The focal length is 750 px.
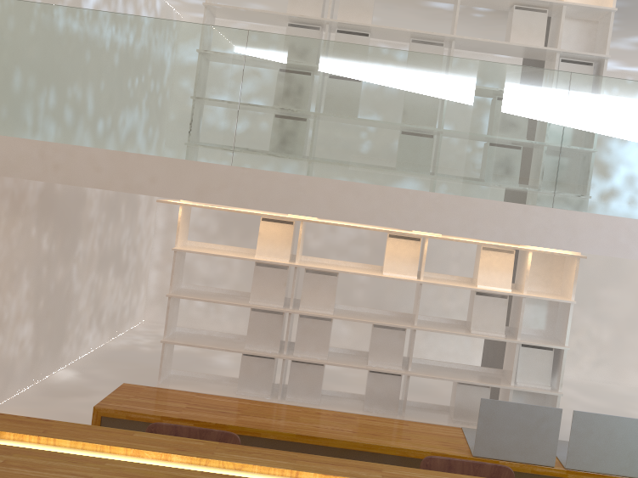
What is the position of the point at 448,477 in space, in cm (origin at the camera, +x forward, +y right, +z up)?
(225, 39, -71)

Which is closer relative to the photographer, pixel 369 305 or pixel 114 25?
pixel 114 25

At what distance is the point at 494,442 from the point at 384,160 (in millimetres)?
1691

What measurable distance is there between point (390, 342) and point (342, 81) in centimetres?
209

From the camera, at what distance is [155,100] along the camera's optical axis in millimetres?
4259

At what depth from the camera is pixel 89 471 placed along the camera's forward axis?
2.01 meters

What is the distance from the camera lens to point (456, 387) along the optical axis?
5435 mm

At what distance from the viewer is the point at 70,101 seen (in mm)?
4293

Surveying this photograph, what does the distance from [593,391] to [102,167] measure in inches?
267

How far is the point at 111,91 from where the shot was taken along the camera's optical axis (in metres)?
4.27

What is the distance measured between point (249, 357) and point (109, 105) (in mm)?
2138

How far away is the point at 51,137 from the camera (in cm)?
431

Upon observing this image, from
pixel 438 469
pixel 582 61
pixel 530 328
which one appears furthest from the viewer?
pixel 530 328

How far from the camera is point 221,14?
18.0 ft

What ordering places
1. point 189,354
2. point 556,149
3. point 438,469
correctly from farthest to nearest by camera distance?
point 189,354, point 556,149, point 438,469

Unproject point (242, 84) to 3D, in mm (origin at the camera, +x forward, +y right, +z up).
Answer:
(4223, -427, 867)

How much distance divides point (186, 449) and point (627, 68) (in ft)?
26.9

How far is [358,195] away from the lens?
162 inches

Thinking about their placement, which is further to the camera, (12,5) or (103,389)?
(103,389)

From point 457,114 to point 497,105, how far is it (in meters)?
0.23

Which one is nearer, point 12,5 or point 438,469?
point 438,469

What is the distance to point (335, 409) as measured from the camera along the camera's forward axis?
538 centimetres

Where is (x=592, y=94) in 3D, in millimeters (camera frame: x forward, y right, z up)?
(4097, 1525, 805)
